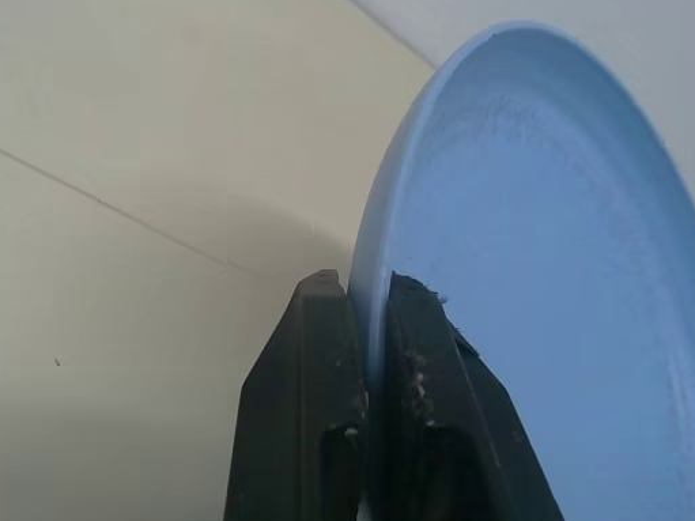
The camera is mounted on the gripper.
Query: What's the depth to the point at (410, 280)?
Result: 8.5 cm
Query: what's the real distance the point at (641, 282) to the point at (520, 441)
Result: 16.5 cm
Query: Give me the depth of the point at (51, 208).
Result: 20.3 cm
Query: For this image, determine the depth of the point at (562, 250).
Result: 17.6 cm
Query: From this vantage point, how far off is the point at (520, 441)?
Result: 6.6 cm
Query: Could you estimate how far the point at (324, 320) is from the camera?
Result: 7.3 cm
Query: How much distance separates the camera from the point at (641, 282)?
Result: 20.5 cm
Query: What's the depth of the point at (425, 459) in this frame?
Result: 6.2 cm
